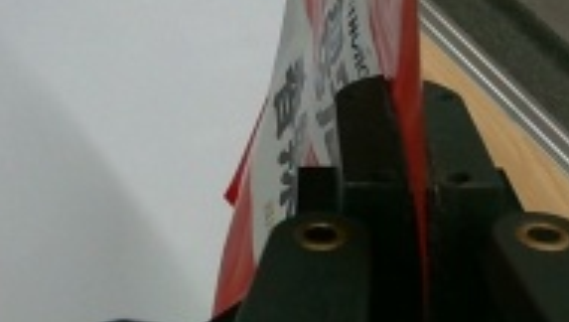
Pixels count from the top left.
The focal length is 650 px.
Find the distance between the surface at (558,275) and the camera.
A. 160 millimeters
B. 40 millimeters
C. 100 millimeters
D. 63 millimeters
D. 63 millimeters
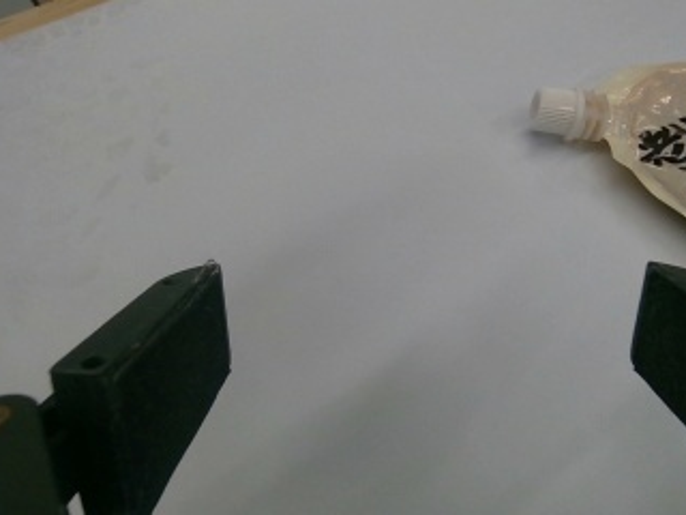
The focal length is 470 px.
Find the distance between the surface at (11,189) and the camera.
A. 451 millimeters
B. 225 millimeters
B. 225 millimeters
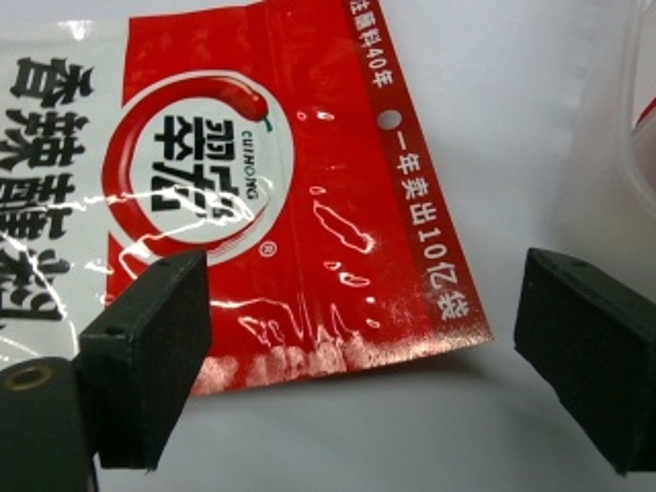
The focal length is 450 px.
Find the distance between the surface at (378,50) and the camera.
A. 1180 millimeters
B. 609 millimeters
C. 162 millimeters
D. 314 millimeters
C. 162 millimeters
